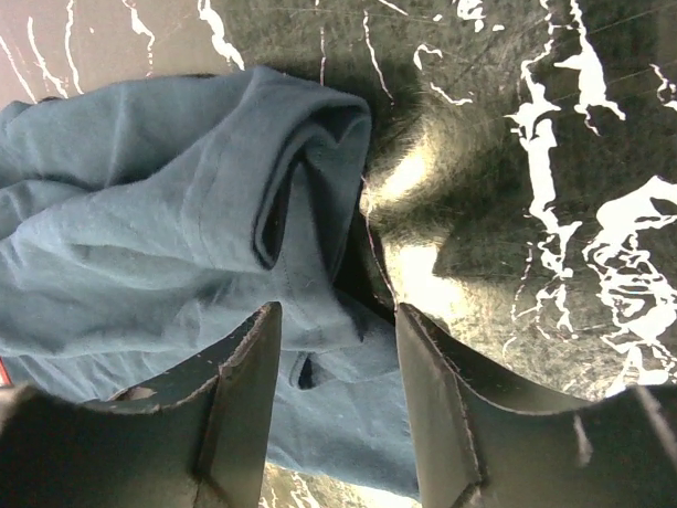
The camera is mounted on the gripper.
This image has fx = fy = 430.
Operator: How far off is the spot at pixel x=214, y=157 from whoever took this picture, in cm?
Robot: 13.7 centimetres
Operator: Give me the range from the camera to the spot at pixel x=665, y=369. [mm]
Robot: 134 millimetres
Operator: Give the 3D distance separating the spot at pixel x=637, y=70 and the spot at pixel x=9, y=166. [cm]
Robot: 28.7 centimetres
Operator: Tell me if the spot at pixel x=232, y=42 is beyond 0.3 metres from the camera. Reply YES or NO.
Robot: NO
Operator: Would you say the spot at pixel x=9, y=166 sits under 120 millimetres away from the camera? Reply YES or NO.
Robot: NO
